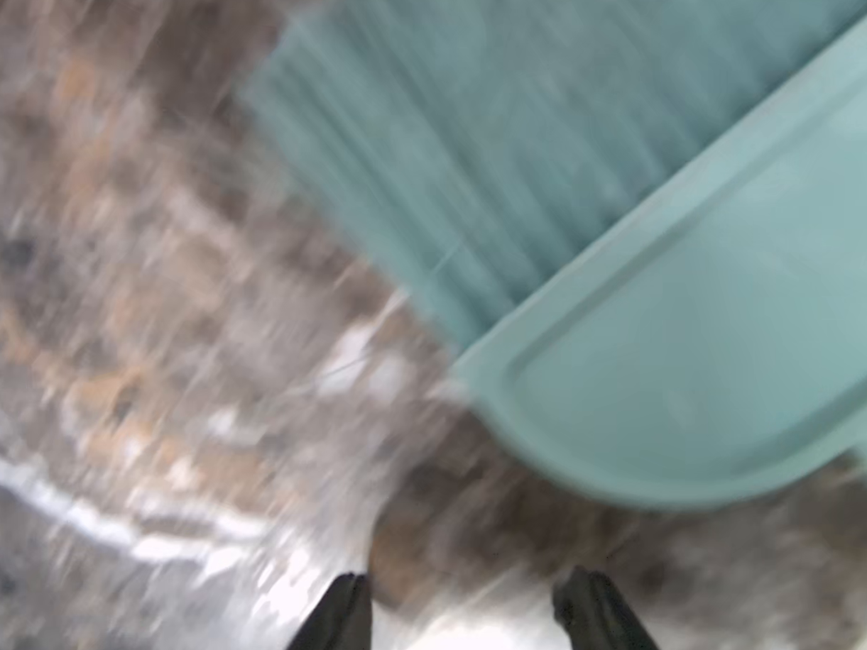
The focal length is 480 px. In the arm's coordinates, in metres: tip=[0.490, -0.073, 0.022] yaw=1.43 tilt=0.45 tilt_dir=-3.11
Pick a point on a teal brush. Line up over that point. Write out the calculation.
Teal brush: at (724, 161)
Going straight down, the gripper lands at: (471, 583)
Error right in the image ≈ 0.047 m
Error up in the image ≈ 0.079 m
Image right, in the arm's axes = (cos(yaw), sin(yaw)) = (cos(1.43), sin(1.43)) = (0.140, 0.990)
Image up, in the arm's axes = (-sin(yaw), cos(yaw)) = (-0.990, 0.140)
Move = error right * image right + error up * image up = 0.047 * (0.140, 0.990) + 0.079 * (-0.990, 0.140) = (-0.072, 0.058) m
Target = tip + move = (0.490, -0.073) + (-0.072, 0.058) = (0.418, -0.015) m
Distance to move = sqrt((-0.072)^2 + 0.058^2) = 0.092 m
Lined up to begin with (within 0.02 m)? 0.092 >= 0.02, so no
